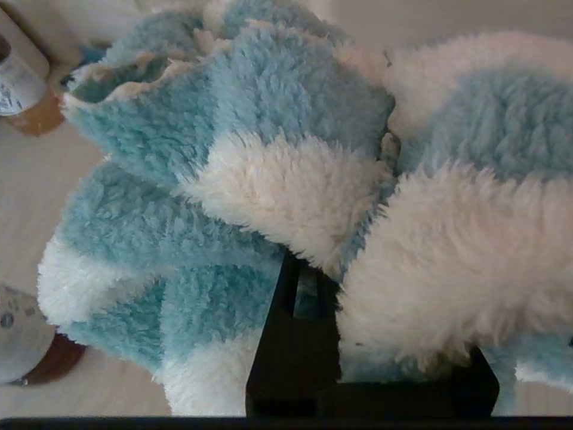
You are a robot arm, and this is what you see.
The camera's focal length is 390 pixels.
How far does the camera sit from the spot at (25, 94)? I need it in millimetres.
470mm
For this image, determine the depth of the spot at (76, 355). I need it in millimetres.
327mm
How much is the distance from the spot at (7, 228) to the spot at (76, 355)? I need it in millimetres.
169mm
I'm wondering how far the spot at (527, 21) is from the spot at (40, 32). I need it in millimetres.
595mm
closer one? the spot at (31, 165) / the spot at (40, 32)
the spot at (31, 165)
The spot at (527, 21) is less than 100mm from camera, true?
no
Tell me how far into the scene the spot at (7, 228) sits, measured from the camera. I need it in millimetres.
408mm
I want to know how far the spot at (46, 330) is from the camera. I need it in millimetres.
317mm
